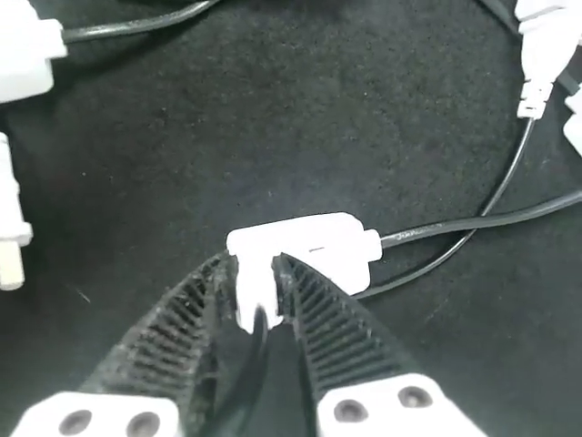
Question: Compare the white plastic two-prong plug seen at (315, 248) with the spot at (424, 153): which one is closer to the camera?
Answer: the white plastic two-prong plug seen at (315, 248)

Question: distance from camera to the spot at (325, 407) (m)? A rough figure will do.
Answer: Somewhere near 0.07 m.

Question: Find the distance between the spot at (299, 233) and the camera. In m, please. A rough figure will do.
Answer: It's about 0.14 m away.

